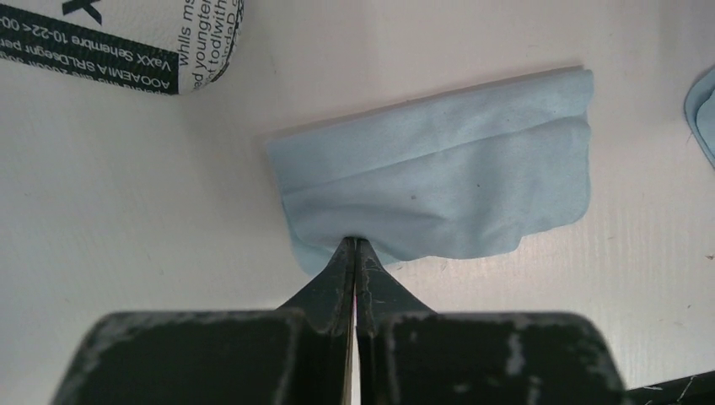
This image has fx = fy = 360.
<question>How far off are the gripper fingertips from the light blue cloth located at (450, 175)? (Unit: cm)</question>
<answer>5.0 centimetres</answer>
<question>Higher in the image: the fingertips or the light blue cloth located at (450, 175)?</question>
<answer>the light blue cloth located at (450, 175)</answer>
